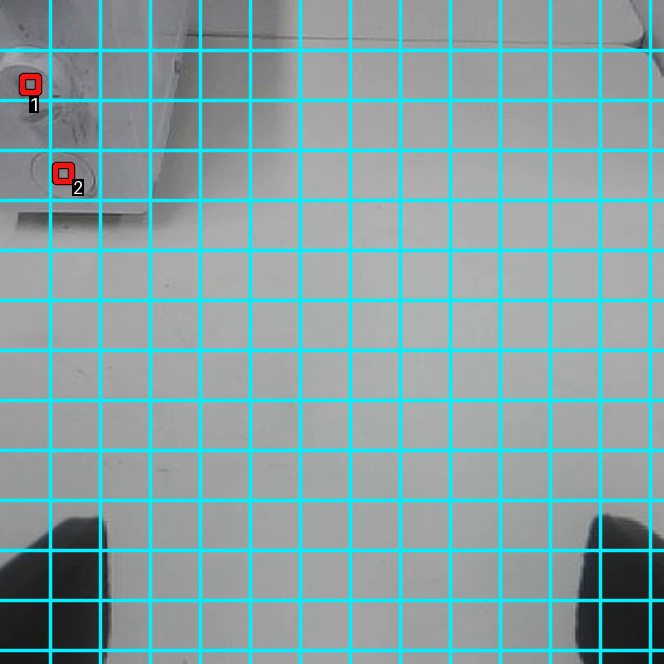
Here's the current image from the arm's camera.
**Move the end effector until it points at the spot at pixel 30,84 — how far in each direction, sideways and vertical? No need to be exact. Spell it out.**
left fifteen centimetres, then up five centimetres

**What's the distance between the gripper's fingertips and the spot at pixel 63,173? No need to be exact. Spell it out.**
forty-three centimetres

